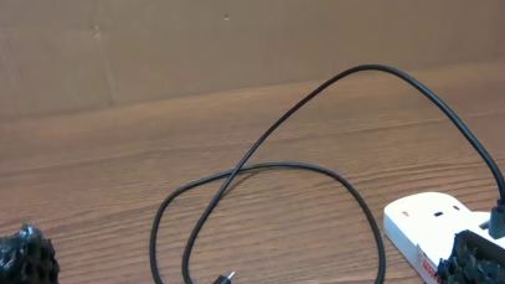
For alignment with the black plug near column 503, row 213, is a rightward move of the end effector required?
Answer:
Yes
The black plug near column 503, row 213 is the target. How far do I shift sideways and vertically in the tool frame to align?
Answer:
14.5cm right, 8.7cm down
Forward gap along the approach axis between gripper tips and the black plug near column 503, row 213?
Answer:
About 11.6cm
